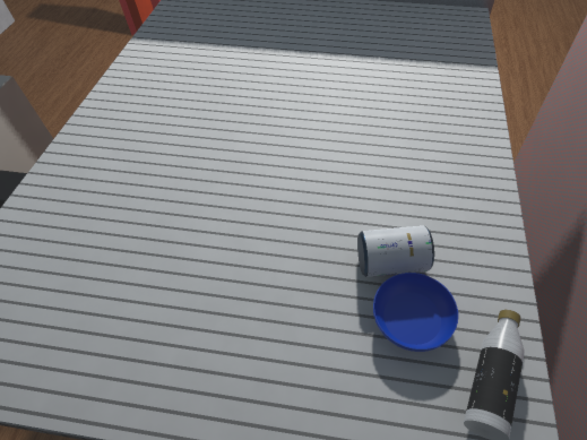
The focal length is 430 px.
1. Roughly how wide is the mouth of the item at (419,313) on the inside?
5 in.
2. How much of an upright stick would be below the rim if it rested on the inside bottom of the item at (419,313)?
1 in.
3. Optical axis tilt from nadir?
38 degrees.
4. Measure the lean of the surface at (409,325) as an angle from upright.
90 degrees.
